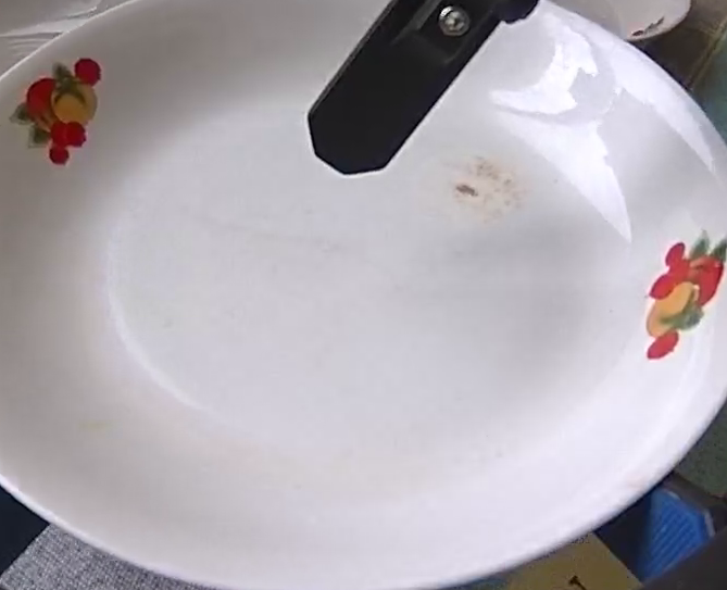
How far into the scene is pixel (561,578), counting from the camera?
~18.7 centimeters
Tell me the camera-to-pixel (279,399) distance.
~15.6 centimeters
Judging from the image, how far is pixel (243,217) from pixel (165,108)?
~4.1 centimeters
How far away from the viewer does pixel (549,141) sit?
~19.4 centimeters
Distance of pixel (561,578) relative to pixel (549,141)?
~10.8 centimeters
